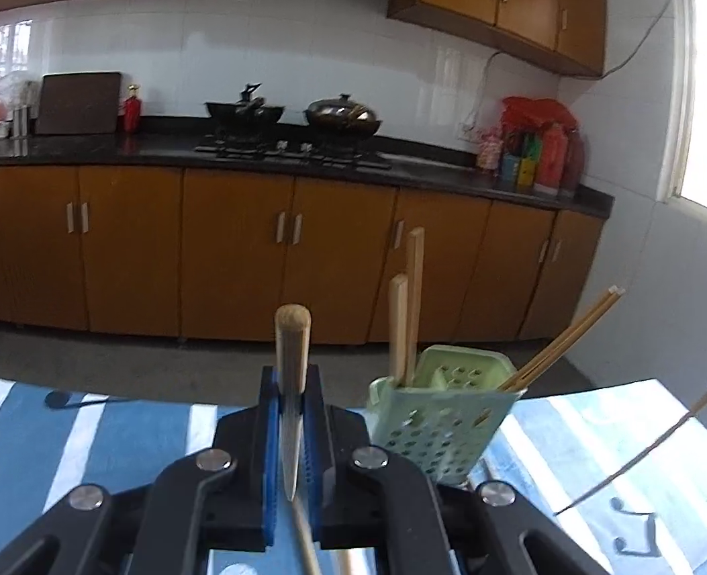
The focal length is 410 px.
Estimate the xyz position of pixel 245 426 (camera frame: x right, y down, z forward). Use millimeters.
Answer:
(-23, 31, 86)

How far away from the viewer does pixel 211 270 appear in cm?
138.2

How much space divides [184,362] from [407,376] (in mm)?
1321

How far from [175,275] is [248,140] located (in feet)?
1.878

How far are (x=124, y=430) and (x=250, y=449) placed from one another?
37.6cm

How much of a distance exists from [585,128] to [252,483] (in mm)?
2343

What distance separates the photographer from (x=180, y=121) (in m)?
1.590

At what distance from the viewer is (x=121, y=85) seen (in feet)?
4.781

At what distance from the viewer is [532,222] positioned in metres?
1.631

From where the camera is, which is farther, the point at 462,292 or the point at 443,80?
the point at 443,80

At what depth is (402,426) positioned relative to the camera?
0.335 metres

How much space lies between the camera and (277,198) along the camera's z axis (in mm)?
1330

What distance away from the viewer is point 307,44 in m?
1.606

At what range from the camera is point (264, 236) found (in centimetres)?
137.8

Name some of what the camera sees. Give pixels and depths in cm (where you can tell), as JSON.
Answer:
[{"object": "wooden chopstick", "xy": [293, 338]}, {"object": "blue striped tablecloth", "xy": [24, 479], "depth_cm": 26.2}, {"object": "green perforated holder", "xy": [440, 418], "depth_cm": 33.7}, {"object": "kitchen counter", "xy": [225, 156], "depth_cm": 125.9}]

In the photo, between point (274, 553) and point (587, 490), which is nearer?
point (274, 553)

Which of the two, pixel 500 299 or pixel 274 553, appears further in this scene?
pixel 500 299

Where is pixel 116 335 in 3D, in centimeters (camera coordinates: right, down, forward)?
(-94.8, 20.1, 146.1)
